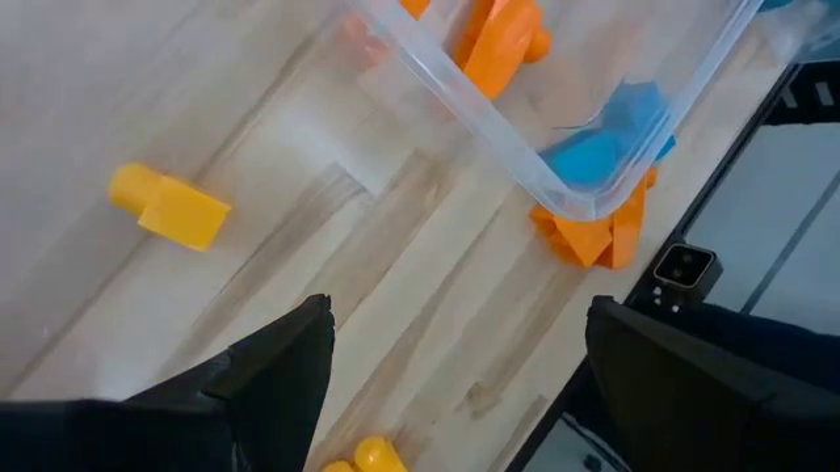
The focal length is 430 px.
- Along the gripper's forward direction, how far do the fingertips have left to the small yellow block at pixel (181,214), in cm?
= 12.9
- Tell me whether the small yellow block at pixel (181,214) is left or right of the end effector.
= left
